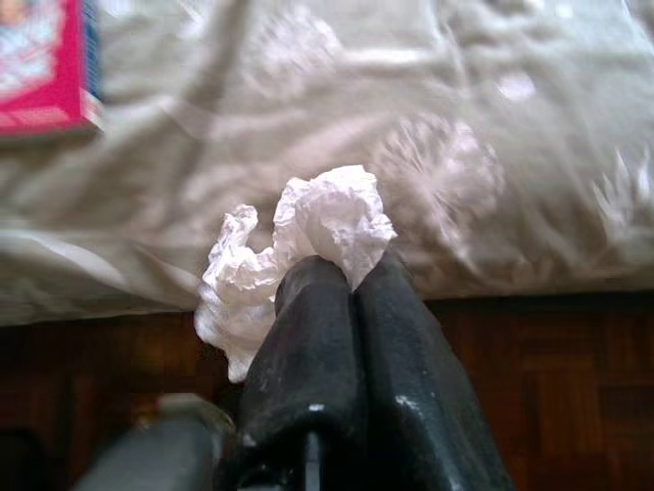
i need the depth for the crumpled white tissue at [296, 247]
Round it.
Answer: approximately 10 centimeters
i need the depth for the spot at [8, 236]
Round it.
Answer: approximately 23 centimeters
i need the depth for the spot at [386, 101]
Round it.
Answer: approximately 26 centimeters
i need the depth for the spot at [404, 199]
Round it.
Answer: approximately 27 centimeters
i need the depth for the spot at [29, 242]
Round it.
Answer: approximately 24 centimeters
